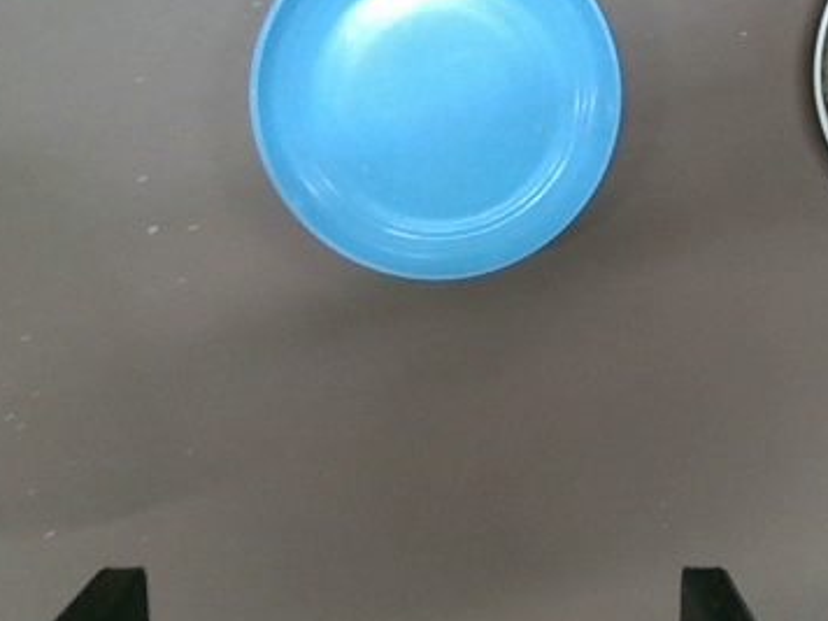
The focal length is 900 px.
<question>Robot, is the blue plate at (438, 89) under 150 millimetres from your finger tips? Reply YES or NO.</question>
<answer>NO.</answer>
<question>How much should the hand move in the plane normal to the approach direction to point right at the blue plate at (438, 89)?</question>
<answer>Left: 11 millimetres; up: 118 millimetres.</answer>
